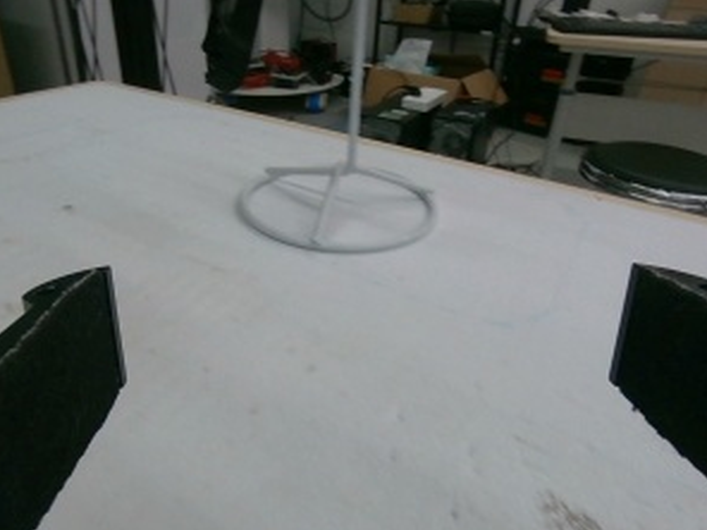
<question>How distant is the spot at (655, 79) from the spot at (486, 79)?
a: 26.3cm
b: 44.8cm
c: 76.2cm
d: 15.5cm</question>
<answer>c</answer>
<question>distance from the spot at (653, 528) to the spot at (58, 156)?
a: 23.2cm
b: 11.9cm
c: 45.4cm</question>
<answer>c</answer>
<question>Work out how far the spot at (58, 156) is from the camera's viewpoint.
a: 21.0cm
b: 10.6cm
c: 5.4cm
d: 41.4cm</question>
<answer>d</answer>
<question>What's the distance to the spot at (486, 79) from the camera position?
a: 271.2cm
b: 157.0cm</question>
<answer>a</answer>
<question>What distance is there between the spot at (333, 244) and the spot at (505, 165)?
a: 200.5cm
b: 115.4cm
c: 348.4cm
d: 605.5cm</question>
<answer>a</answer>
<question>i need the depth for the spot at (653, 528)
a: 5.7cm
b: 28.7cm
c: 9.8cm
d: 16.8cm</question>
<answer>d</answer>
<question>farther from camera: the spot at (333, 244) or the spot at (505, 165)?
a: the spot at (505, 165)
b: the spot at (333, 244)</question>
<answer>a</answer>
